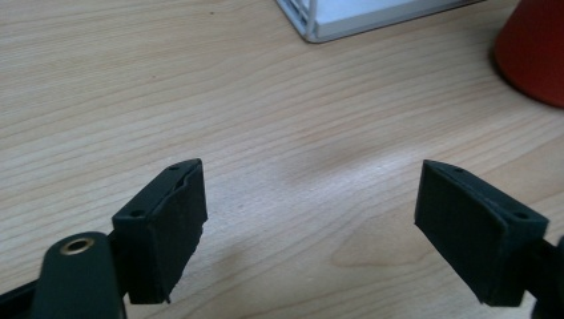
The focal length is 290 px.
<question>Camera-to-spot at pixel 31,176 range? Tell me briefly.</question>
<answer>14 cm or so.</answer>
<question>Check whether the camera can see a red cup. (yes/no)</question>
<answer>Yes</answer>
